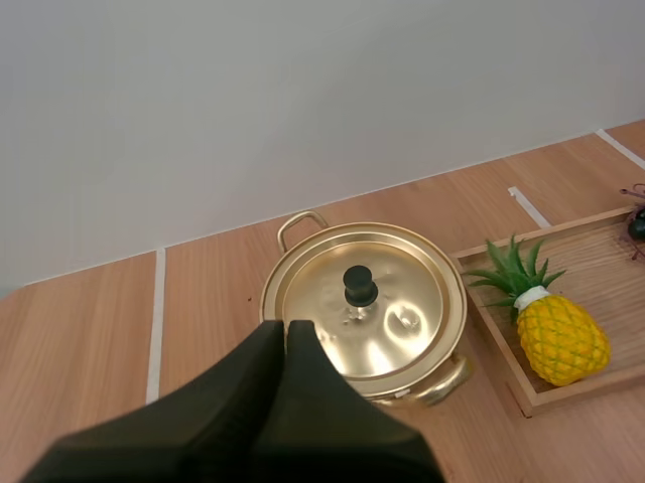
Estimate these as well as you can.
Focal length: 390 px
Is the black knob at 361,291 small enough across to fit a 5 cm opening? Yes
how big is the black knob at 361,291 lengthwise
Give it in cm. Around 3.4 cm
